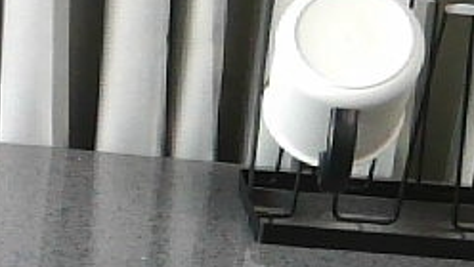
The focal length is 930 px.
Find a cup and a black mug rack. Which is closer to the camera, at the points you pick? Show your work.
Cup: pixel (348, 39), depth ≈ 55.4 cm
Black mug rack: pixel (383, 225), depth ≈ 63.3 cm
Compare the depths: 55.4 < 63.3
Answer: cup
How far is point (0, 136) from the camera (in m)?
0.80
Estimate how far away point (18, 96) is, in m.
0.79
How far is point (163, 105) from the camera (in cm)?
79.3
